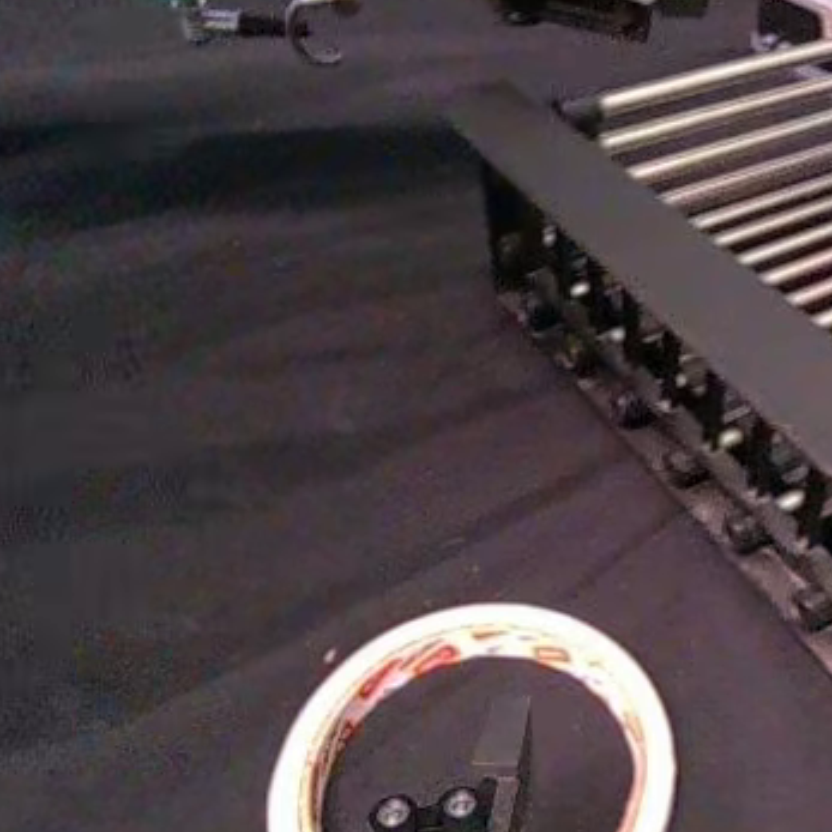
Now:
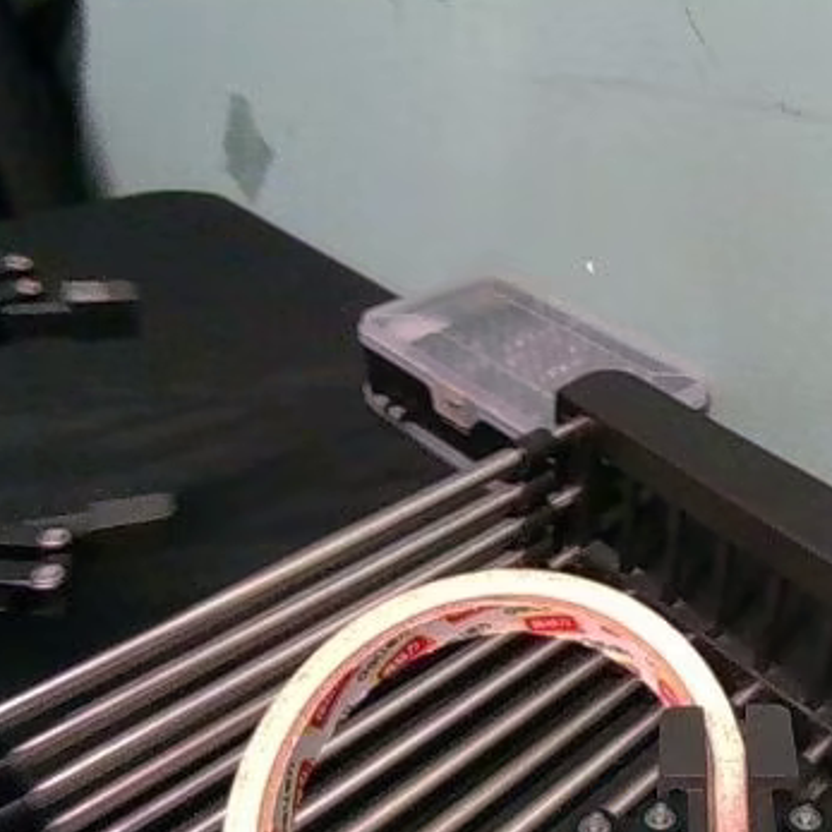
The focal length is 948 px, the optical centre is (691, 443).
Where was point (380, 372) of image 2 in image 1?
[771, 13]
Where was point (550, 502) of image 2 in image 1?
out of view
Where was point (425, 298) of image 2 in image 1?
out of view
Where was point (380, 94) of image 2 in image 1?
out of view
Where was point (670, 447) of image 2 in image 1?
out of view
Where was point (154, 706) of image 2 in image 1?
[672, 153]
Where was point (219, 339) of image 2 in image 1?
hidden
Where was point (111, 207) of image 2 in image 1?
out of view
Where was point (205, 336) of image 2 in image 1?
hidden
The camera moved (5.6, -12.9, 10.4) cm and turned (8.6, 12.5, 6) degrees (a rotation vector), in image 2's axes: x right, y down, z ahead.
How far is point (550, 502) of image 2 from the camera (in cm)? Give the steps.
In image 1: out of view, so can't triangulate
Depth ≈ 36.4 cm
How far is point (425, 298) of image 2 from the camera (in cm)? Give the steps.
In image 1: out of view, so can't triangulate
Depth ≈ 49.2 cm
